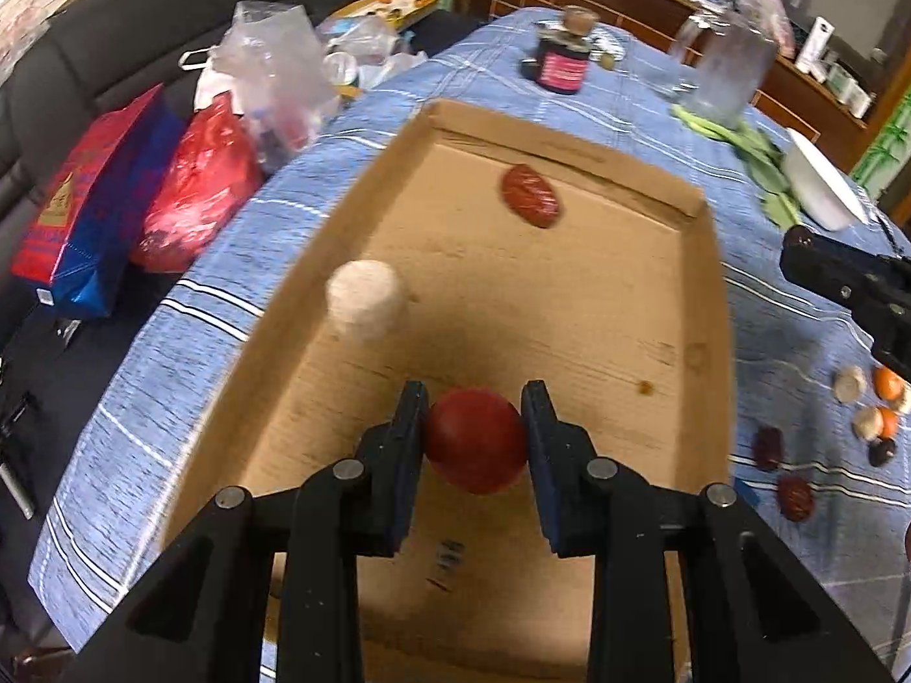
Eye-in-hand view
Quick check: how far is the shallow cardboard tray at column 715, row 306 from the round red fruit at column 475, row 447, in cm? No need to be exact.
17 cm

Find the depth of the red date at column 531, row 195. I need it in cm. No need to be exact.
23 cm, roughly.

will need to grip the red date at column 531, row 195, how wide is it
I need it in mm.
I'd say 29 mm.

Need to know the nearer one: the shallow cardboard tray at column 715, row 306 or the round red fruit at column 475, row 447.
I'd say the round red fruit.

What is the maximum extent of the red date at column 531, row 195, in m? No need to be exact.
About 0.04 m, I think.

